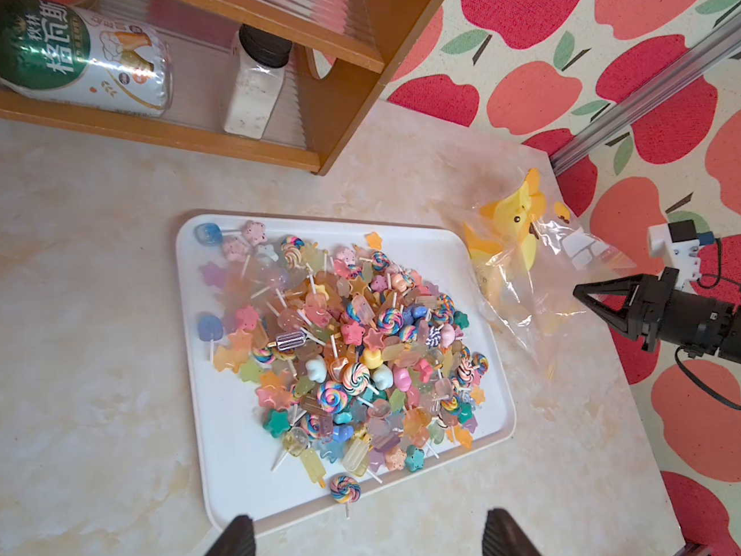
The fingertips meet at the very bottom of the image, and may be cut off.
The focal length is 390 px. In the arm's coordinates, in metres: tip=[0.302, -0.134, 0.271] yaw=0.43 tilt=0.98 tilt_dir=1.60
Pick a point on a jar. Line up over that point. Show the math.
Jar: at (261, 52)
Where the gripper would land: (196, 502)
Gap right in the image ≈ -0.018 m, ignoring height (the point only appears right of the landing spot because of the viewpoint)
Gap up in the image ≈ 0.321 m
Image right, in the arm's axes = (cos(yaw), sin(yaw)) = (cos(0.43), sin(0.43)) = (0.909, 0.417)
Image up, in the arm's axes = (-sin(yaw), cos(yaw)) = (-0.417, 0.909)
Move = gap right · image right + gap up · image up = -0.018 · (0.909, 0.417) + 0.321 · (-0.417, 0.909) = (-0.150, 0.284) m
New position = tip + move = (0.302, -0.134) + (-0.150, 0.284) = (0.152, 0.150) m
Distance to move = √((-0.150)² + 0.284²) = 0.321 m
Lined up before the move (within 0.02 m)? 0.321 ≥ 0.02, so no
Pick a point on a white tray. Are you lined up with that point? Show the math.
White tray: at (276, 497)
Where the gripper would land: (196, 502)
Gap right in the image ≈ 0.064 m
Gap up in the image ≈ 0.004 m
Image right, in the arm's axes = (cos(yaw), sin(yaw)) = (cos(0.43), sin(0.43)) = (0.909, 0.417)
Image up, in the arm's axes = (-sin(yaw), cos(yaw)) = (-0.417, 0.909)
Move = gap right · image right + gap up · image up = 0.064 · (0.909, 0.417) + 0.004 · (-0.417, 0.909) = (0.057, 0.030) m
New position = tip + move = (0.302, -0.134) + (0.057, 0.030) = (0.359, -0.104) m
Distance to move = √(0.057² + 0.030²) = 0.064 m
Lined up (within 0.02 m)? 0.064 ≥ 0.02, so no
